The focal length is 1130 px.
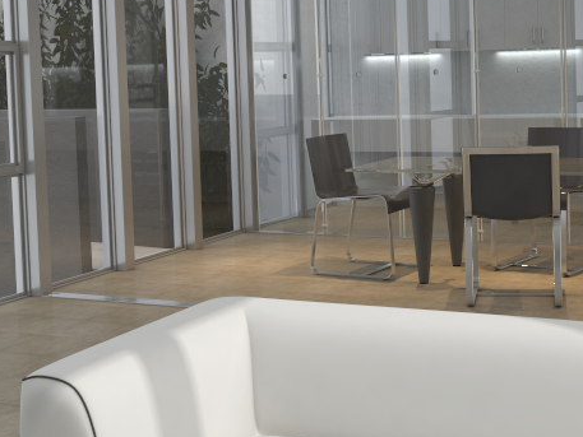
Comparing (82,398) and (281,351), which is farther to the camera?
(281,351)

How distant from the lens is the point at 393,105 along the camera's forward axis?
354 inches

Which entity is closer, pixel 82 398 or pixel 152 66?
pixel 82 398

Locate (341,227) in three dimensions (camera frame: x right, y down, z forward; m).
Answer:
(0.41, 0.07, 9.30)

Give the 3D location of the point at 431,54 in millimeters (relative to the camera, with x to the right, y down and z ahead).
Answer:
(1097, -1285, 8744)

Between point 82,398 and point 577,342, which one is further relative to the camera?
point 577,342

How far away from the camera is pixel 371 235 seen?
30.2 ft

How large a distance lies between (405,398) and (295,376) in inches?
13.2

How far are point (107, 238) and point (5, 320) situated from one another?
154 centimetres

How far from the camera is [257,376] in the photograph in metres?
3.30

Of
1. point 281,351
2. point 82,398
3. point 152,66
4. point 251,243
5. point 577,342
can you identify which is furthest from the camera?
point 251,243

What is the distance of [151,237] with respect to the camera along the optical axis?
28.1 feet

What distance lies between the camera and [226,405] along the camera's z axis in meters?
3.18

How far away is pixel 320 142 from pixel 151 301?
5.49ft

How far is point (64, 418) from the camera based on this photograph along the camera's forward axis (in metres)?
2.73

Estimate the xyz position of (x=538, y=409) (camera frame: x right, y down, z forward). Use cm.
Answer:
(63, 48, 291)

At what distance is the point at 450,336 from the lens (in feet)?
10.0

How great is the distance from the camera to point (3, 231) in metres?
7.12

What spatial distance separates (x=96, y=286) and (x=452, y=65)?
3201 mm

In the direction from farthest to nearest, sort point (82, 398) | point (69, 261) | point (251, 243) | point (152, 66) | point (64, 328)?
1. point (251, 243)
2. point (152, 66)
3. point (69, 261)
4. point (64, 328)
5. point (82, 398)

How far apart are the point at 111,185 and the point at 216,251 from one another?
113 centimetres

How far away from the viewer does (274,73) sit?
30.9 feet

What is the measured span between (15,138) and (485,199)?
9.73 feet
